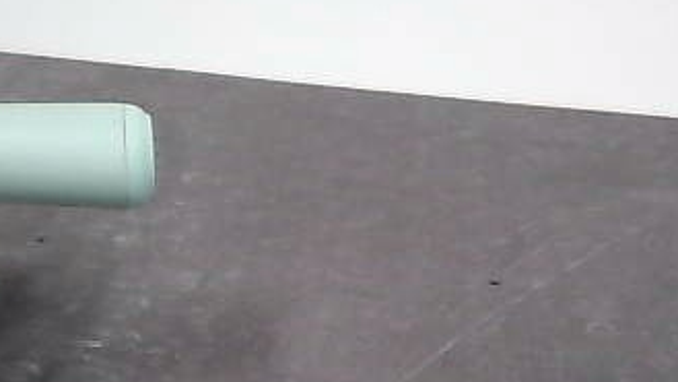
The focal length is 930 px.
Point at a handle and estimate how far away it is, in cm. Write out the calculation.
Pixel: (23, 151)
Opposite edges: (5, 104), (5, 199)
Size in the image = 199 − 104 = 95 px
Physical size ≈ 2.8 cm
Depth = focal length × physical size ÷ size in the image = 930 × 2.8 ÷ 95 = 27.4 cm
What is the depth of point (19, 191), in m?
0.272
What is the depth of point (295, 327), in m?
0.417
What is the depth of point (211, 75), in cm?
72.1
